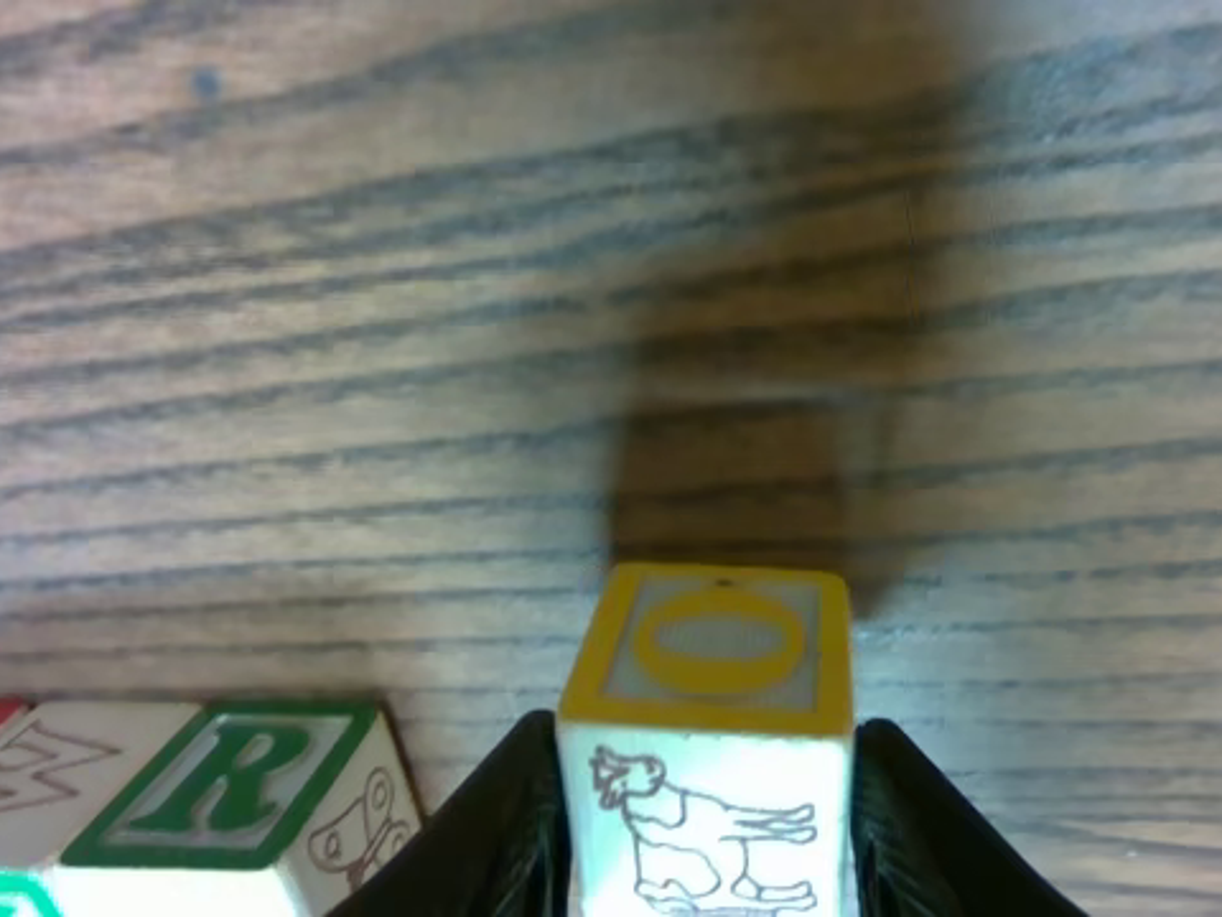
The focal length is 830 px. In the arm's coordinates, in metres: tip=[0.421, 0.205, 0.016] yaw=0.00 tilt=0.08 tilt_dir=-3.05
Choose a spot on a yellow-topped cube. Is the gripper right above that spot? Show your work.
Yellow-topped cube: pixel (701, 668)
Going straight down, the gripper lands at: (731, 758)
Offset right in the picture: about -0.003 m
Offset up in the picture: about 0.015 m
Picture right, in the arm's axes = (cos(yaw), sin(yaw)) = (cos(0.00), sin(0.00)) = (1.000, 0.000)
Picture up, in the arm's axes = (-sin(yaw), cos(yaw)) = (0.000, 1.000)
Move = offset right * picture right + offset up * picture up = -0.003 * (1.000, 0.000) + 0.015 * (0.000, 1.000) = (-0.003, 0.015) m
Target = tip + move = (0.421, 0.205) + (-0.003, 0.015) = (0.418, 0.220) m
Length of the move = sqrt((-0.003)^2 + 0.015^2) = 0.015 m
Lined up (within 0.02 m)? 0.015 < 0.02, so yes
